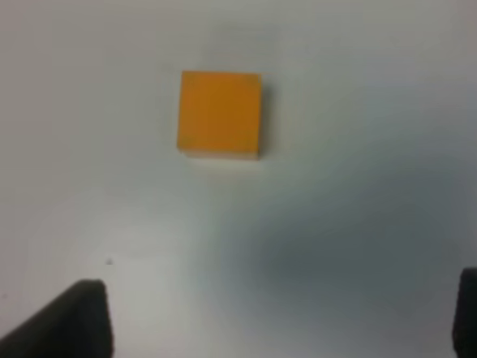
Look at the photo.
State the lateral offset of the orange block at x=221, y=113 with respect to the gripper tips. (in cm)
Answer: Left by 1.9 cm
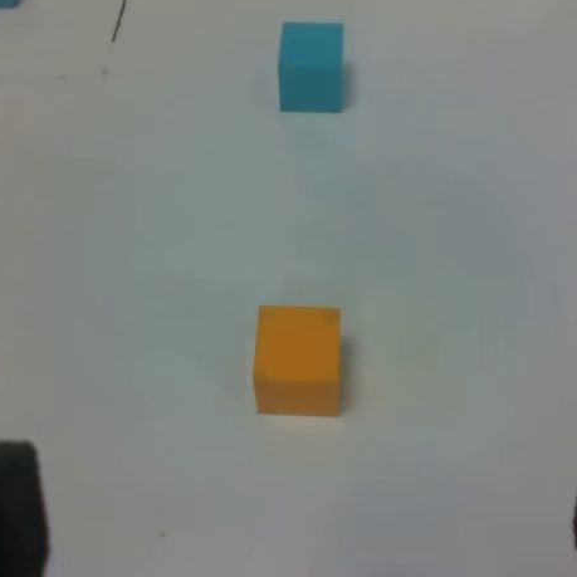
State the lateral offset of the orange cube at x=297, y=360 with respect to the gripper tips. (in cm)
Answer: Right by 1.3 cm
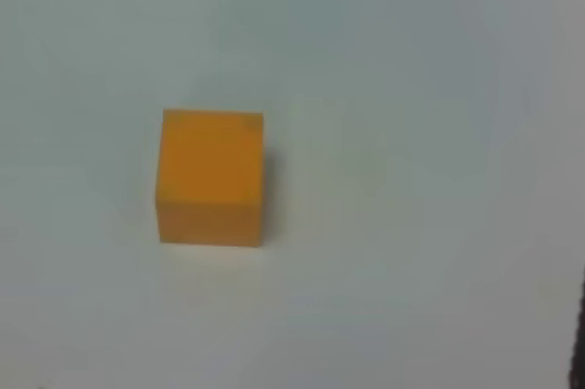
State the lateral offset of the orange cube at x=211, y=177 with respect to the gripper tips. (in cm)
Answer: Right by 1.2 cm
